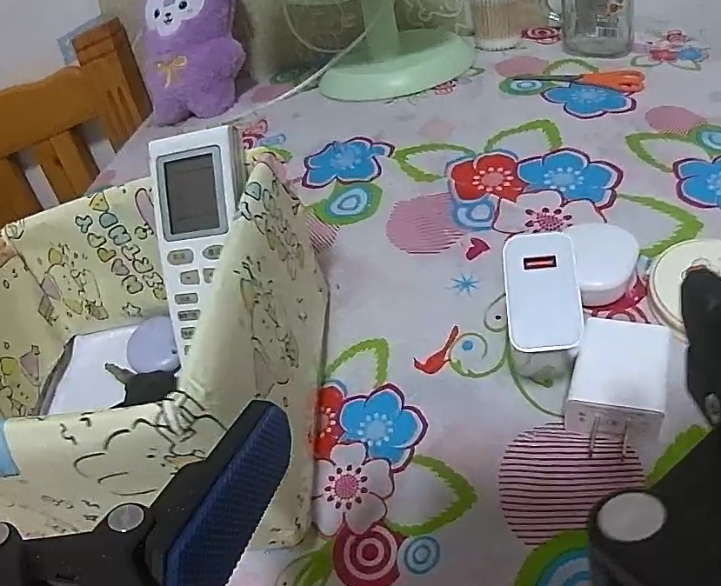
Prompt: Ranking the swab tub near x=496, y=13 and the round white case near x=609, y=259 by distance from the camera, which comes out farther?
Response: The swab tub.

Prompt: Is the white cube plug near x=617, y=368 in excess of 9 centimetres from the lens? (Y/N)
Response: Y.

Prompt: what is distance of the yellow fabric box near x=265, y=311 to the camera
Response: About 20.0 centimetres.

